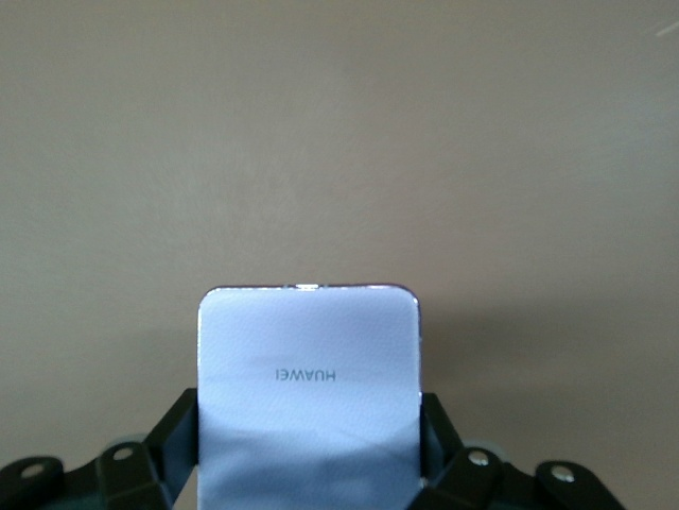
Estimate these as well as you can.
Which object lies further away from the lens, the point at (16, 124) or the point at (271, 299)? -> point at (16, 124)
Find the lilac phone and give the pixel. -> (310, 372)
